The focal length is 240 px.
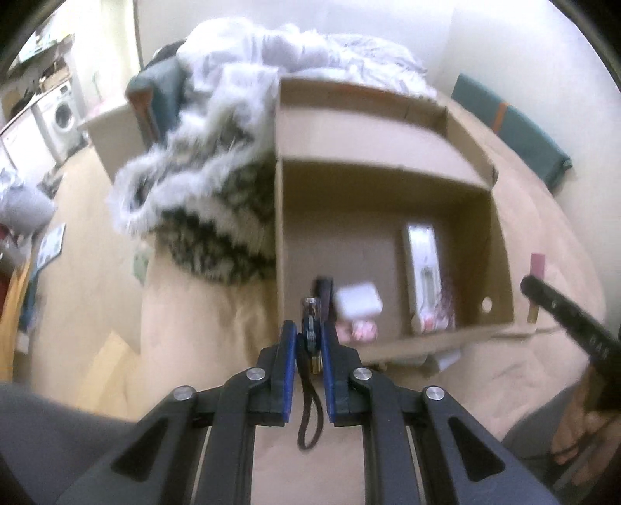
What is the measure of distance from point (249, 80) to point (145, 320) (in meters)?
0.46

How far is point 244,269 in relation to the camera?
11.39 inches

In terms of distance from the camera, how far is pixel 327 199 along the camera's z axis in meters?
0.28

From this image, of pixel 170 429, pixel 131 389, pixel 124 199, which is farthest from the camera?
pixel 131 389

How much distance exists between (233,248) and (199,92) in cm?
36.9

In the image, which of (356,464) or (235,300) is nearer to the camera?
(356,464)

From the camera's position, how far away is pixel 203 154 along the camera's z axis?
0.28 m

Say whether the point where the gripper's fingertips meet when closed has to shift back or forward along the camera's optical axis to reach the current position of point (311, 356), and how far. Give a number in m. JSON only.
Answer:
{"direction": "back", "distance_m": 0.024}

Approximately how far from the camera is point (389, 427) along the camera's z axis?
50 mm

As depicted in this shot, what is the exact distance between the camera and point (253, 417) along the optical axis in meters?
0.06

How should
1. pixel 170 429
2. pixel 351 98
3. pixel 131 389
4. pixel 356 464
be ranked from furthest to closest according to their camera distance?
pixel 131 389
pixel 351 98
pixel 356 464
pixel 170 429

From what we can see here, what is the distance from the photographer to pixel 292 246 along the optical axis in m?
0.30

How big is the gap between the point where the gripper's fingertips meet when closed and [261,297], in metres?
0.17

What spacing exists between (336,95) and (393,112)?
10.0cm

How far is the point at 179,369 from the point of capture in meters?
0.23

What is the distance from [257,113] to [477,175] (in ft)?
1.00

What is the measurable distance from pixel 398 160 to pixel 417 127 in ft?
0.54

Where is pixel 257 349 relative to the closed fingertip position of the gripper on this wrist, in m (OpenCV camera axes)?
(-0.056, 0.061, 0.123)

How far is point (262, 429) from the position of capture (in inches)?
8.11

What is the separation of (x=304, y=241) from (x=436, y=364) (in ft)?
0.75

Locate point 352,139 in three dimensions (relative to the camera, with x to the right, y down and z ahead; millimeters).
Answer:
(52, -143, 246)

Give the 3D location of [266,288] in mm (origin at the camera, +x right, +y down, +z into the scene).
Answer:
(-51, 31, 293)

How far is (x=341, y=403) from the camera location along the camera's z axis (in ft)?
0.21

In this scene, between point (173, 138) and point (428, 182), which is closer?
point (428, 182)

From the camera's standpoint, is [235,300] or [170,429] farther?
[235,300]

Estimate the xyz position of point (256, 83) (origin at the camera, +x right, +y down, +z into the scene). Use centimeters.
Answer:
(-10.1, -35.6, 36.5)

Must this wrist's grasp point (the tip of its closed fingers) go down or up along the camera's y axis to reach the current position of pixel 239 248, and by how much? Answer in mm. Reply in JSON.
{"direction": "up", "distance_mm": 53}
